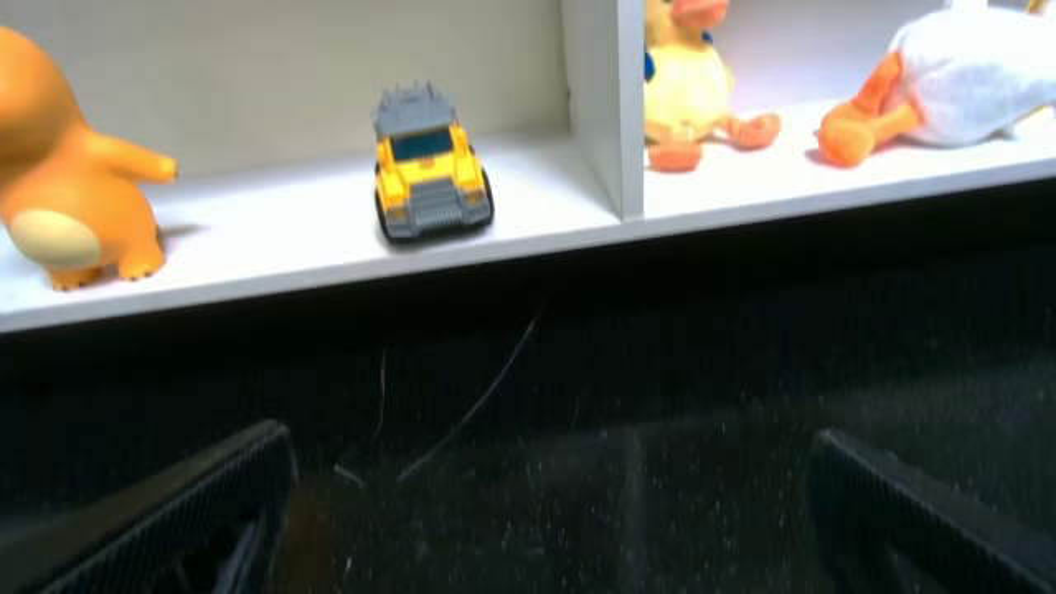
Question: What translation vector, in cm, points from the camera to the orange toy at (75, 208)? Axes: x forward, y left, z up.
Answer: (27.8, 23.2, 4.7)

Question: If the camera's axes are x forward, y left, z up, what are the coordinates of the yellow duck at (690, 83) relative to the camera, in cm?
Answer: (33.8, -11.1, 13.7)

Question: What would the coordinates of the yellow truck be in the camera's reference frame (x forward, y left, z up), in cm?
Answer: (28.5, 4.3, 5.2)

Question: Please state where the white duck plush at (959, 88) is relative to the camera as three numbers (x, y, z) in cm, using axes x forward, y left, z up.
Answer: (29.1, -24.3, 11.5)

